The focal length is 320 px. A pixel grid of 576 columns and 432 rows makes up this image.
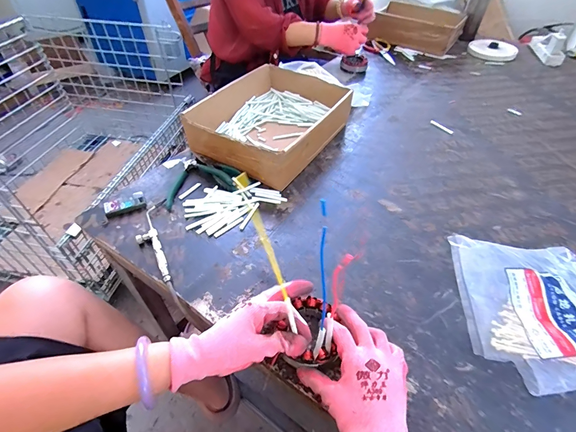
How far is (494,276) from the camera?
1.450 ft

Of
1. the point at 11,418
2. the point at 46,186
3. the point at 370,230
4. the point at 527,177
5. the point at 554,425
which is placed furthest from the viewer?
the point at 46,186

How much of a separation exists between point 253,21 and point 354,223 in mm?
703

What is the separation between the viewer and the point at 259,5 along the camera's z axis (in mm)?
878

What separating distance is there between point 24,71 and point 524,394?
176.4 centimetres

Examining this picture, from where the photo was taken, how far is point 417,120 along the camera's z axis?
0.812 metres

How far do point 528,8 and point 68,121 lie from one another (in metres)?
2.203

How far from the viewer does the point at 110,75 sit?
1347mm

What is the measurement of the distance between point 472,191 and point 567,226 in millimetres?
164

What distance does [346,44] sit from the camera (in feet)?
3.040

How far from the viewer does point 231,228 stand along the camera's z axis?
1.786 feet

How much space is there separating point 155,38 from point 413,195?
1058mm

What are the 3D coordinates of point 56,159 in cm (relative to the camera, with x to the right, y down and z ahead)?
(-104.3, -25.5, 144.1)

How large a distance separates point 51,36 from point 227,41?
731mm

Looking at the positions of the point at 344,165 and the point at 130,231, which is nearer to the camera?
the point at 130,231

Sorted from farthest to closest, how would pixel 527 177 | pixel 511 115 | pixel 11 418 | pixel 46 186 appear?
pixel 46 186
pixel 511 115
pixel 527 177
pixel 11 418

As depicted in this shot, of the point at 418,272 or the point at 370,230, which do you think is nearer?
the point at 418,272

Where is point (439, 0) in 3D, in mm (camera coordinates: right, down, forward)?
(613, -872, 1292)

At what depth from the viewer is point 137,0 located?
1745mm

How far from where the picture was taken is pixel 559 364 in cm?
39.0

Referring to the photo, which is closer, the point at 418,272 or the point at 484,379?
the point at 484,379

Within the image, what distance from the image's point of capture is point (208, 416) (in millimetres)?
843

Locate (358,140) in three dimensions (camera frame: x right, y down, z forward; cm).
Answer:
(16.6, -17.6, 74.4)
